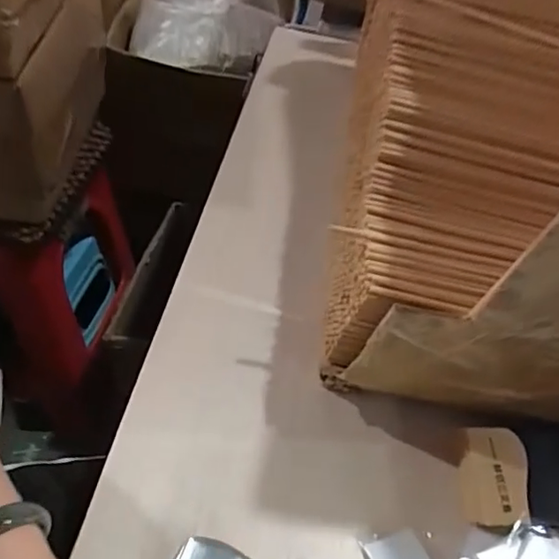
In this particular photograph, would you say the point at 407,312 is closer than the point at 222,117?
Yes

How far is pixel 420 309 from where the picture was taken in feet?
1.250

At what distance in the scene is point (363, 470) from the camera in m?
0.442

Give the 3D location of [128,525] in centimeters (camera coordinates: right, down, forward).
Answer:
(-11.2, 18.2, 38.9)

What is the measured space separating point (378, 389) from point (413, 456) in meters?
0.061

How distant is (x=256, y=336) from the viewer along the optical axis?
0.514 metres

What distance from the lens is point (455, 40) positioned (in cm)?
57.1

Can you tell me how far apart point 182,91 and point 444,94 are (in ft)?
1.745

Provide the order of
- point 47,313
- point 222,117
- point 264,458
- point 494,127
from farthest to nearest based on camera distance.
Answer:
1. point 222,117
2. point 47,313
3. point 494,127
4. point 264,458

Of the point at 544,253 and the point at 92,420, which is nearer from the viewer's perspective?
the point at 544,253

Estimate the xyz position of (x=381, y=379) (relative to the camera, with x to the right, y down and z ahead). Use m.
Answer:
(0.078, 0.080, 0.446)

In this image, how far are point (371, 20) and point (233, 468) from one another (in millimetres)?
521

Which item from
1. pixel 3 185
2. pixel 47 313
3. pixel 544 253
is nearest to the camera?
pixel 544 253

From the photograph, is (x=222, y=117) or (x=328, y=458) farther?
(x=222, y=117)

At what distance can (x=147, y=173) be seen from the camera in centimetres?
120.3

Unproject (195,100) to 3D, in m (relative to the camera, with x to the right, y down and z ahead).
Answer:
(-0.137, -0.270, 0.951)

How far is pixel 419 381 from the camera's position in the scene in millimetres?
439

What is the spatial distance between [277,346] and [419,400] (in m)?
0.131

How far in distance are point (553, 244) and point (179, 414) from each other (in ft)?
0.946

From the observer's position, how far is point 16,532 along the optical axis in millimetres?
275

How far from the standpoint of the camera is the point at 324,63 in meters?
0.831

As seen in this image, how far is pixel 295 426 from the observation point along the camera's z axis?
1.518 ft

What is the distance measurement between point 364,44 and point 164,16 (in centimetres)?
37.4
